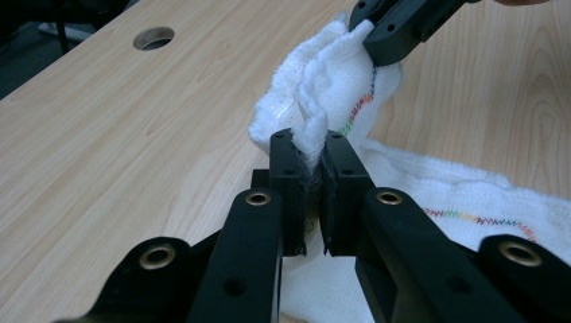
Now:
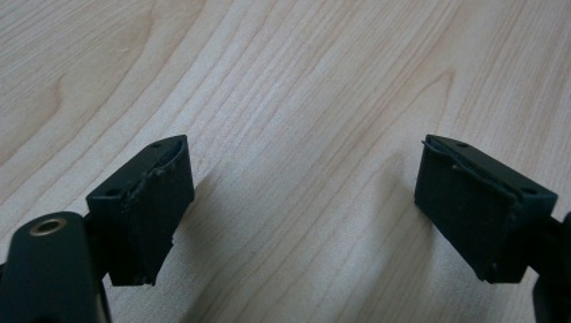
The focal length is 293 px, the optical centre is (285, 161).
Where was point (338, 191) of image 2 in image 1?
out of view
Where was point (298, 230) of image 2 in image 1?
out of view
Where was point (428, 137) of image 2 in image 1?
on the gripper
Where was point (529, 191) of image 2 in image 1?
on the gripper
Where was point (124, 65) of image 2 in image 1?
out of view
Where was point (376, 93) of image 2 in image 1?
out of view
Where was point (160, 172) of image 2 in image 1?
on the gripper
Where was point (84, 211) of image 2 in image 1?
on the gripper
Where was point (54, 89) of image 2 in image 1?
out of view
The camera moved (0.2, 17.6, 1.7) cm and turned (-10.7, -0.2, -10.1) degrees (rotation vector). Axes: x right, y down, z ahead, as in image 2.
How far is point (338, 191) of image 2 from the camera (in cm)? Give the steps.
In image 1: out of view, so can't triangulate
Depth ≈ 10.2 cm
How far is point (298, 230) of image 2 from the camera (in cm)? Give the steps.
In image 1: out of view, so can't triangulate
Depth ≈ 9.6 cm
